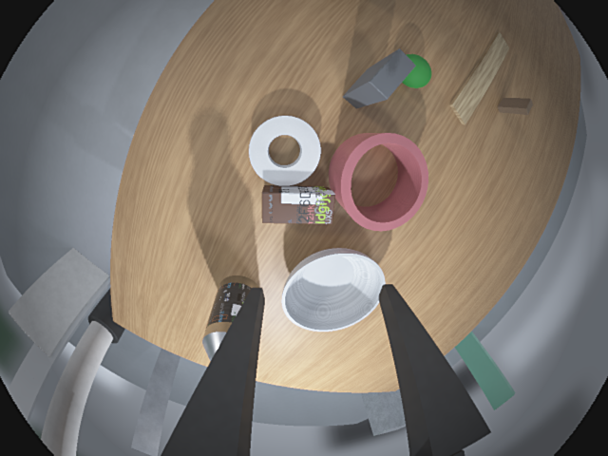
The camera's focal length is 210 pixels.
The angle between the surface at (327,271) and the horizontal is 0 degrees.
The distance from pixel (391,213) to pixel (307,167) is 100 millimetres.
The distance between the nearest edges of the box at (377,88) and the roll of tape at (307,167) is 49 millimetres.
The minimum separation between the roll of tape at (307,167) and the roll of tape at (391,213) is 16 millimetres.
